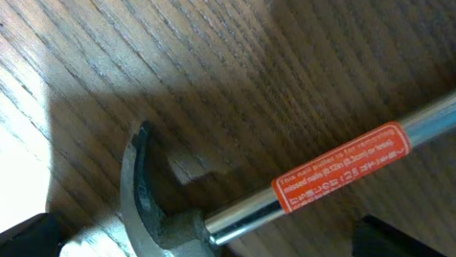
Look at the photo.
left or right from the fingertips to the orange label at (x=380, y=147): right
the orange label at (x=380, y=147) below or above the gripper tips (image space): above
